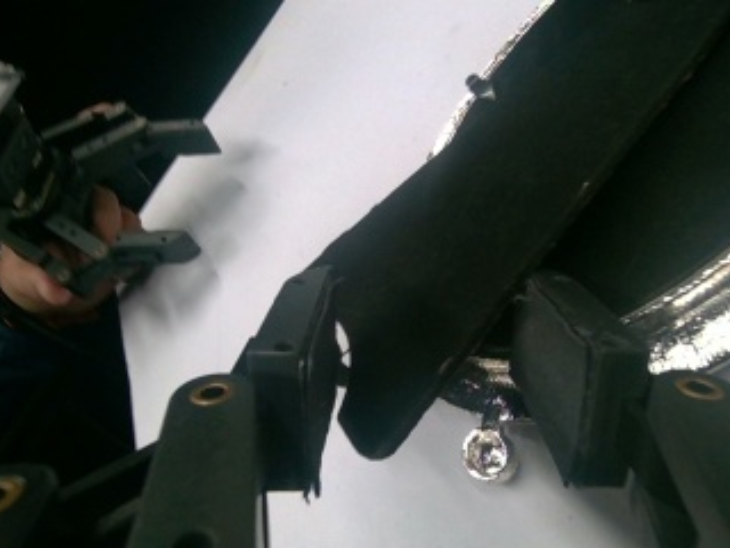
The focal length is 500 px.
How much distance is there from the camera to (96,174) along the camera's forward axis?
306mm

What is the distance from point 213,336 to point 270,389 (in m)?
0.188

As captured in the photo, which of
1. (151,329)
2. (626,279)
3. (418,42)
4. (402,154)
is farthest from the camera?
(151,329)

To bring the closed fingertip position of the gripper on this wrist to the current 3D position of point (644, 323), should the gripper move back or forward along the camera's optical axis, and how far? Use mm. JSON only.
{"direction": "back", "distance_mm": 23}

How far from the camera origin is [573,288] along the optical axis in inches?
3.24

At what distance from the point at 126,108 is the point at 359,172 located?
181 millimetres

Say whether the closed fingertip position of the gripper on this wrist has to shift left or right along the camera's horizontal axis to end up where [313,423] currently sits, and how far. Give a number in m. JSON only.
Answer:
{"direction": "left", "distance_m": 0.021}

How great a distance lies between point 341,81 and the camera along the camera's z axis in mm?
279

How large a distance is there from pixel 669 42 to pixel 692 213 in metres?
0.044

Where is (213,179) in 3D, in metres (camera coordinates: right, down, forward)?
(-0.106, -0.066, 0.351)

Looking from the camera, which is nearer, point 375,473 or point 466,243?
point 466,243

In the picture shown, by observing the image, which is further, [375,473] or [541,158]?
[375,473]

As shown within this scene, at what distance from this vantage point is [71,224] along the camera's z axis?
0.897 feet

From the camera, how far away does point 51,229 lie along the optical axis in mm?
274

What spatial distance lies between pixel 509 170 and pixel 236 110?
12.55 inches

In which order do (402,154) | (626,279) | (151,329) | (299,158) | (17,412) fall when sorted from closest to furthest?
(626,279)
(402,154)
(299,158)
(151,329)
(17,412)

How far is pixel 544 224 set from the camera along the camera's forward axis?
0.095 m

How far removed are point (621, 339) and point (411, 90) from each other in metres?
0.179

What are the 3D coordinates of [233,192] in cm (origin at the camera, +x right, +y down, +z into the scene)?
(-8.1, -5.0, 31.2)

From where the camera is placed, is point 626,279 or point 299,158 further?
point 299,158

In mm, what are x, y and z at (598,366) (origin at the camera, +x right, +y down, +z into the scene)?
(31, 12, 63)

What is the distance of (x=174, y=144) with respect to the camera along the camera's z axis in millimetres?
315

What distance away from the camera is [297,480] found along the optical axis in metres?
0.070

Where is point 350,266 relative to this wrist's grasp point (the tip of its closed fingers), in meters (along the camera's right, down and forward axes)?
(-0.017, -0.009, 0.032)

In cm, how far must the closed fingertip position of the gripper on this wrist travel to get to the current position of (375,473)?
5.7

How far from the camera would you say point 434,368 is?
94 mm

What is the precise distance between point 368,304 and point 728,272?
0.255ft
